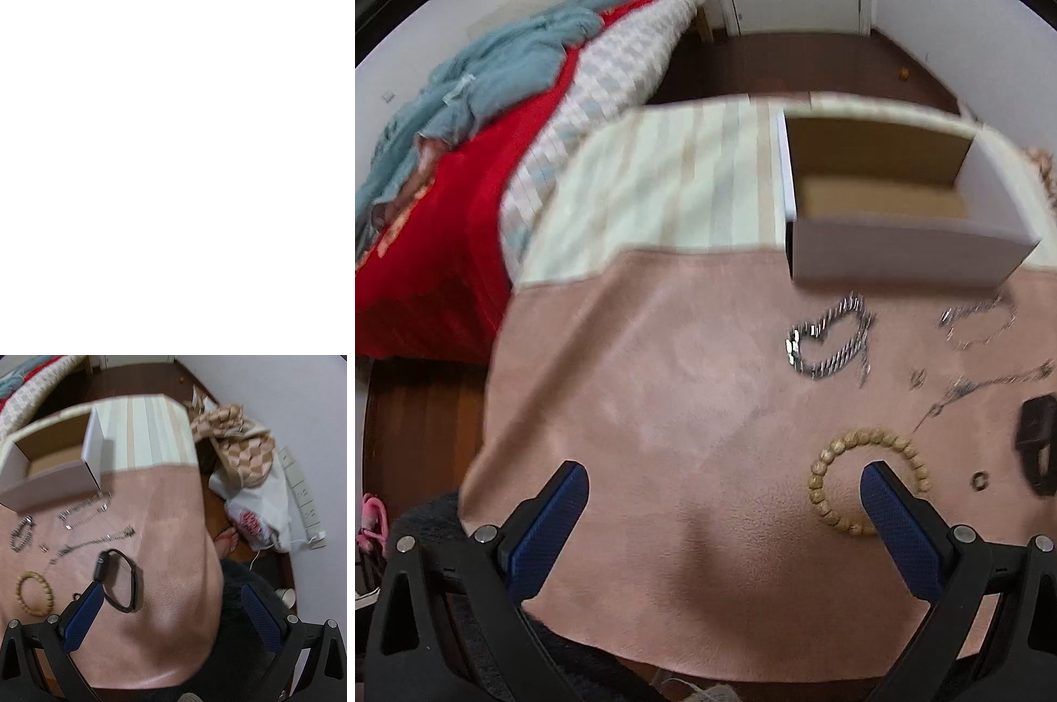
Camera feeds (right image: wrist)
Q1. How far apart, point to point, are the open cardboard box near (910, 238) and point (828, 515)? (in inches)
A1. Best guess: 6.8 in.

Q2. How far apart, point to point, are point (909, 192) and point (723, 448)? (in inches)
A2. Best guess: 10.6 in.

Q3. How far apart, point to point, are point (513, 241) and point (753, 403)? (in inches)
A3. Best guess: 12.4 in.

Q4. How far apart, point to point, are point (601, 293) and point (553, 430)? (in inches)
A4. Best guess: 4.4 in.

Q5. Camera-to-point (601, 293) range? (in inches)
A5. The camera is 9.6 in from point (601, 293).

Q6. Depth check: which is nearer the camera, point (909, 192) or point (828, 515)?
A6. Point (828, 515), I think.

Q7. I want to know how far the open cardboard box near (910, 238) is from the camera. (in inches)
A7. That's 6.1 in.

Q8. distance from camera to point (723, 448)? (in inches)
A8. I'd say 8.0 in.

